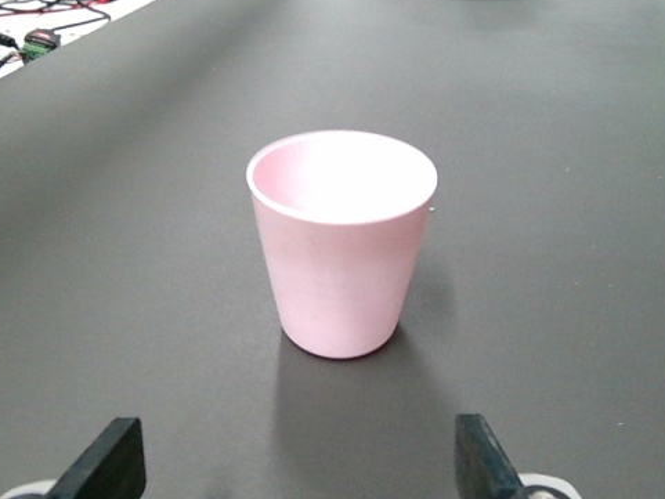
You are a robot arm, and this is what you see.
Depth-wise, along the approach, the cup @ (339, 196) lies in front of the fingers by 9 centimeters.
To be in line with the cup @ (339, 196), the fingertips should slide 1 centimeter right.
